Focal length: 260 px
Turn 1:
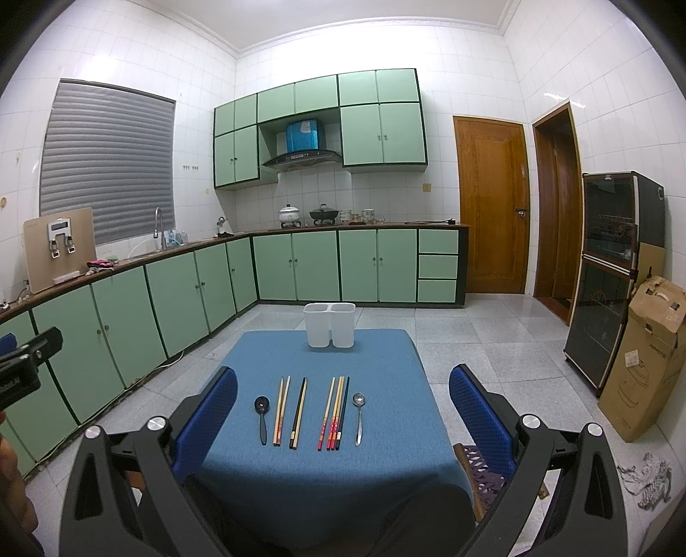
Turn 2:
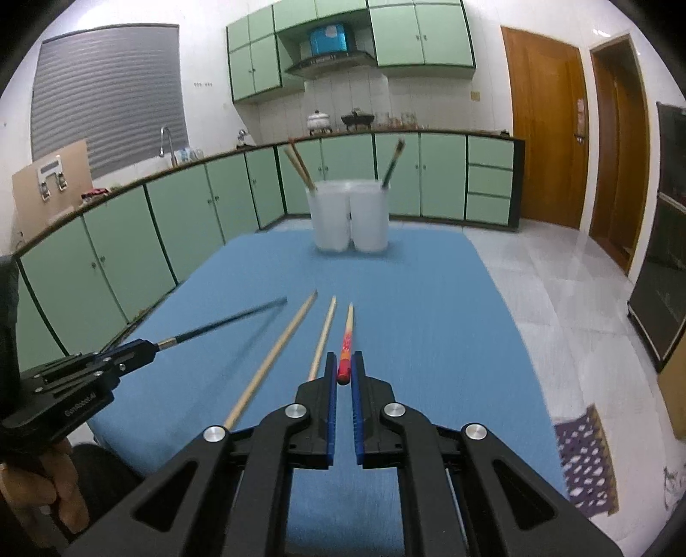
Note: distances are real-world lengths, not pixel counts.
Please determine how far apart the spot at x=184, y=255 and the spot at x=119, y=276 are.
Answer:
About 0.49 metres
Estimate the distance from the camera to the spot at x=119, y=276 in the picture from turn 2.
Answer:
About 1.05 metres
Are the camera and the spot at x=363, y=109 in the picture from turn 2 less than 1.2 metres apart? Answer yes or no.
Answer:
No
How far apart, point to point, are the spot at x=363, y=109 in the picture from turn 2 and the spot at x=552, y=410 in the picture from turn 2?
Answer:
About 2.71 metres
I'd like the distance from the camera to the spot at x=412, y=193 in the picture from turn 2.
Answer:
About 1.96 metres
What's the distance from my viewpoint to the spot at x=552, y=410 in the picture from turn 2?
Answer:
About 0.59 metres
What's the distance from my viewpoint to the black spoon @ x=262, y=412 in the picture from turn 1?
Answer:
About 0.51 metres
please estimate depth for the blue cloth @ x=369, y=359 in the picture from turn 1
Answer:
About 0.72 metres
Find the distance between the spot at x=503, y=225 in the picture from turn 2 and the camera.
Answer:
About 1.80 metres
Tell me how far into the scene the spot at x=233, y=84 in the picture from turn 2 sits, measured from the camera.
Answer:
About 1.92 metres
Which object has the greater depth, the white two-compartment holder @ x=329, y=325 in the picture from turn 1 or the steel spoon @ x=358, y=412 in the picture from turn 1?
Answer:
The white two-compartment holder
